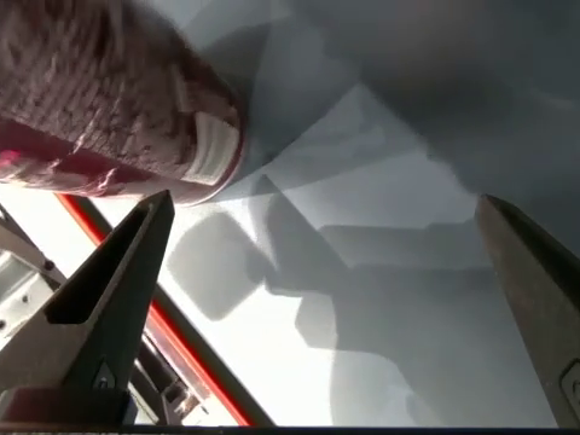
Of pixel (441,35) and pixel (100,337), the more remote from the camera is pixel (441,35).
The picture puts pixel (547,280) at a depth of 0.086 metres.
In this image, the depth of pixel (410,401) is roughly 0.175 metres.
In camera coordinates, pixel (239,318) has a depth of 0.189 metres.
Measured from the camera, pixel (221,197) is 0.194 metres away.
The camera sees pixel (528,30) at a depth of 0.174 metres.
